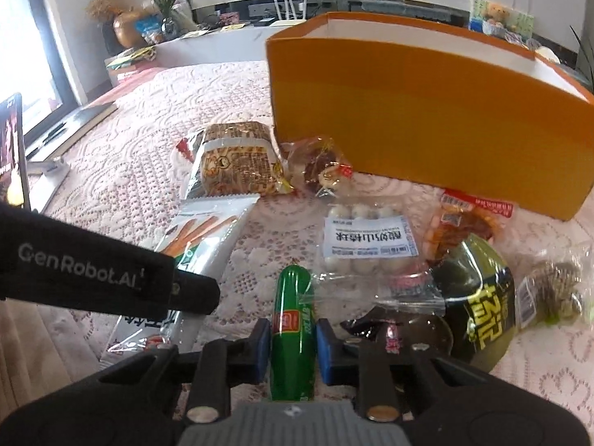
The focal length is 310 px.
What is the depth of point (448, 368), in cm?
7.5
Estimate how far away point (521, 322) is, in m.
0.14
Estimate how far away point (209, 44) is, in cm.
158.4
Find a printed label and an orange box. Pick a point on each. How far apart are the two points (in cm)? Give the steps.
Printed label: at (385, 237), depth: about 17.3 cm
Orange box: at (415, 100), depth: about 18.9 cm
Gap in the image plane: about 10.5 cm
Depth gap = 18.9 - 17.3 = 1.6 cm
Straight-line distance = sqrt(gap in the image plane^2 + depth gap^2) = sqrt(10.5^2 + 1.6^2) = 10.6 cm
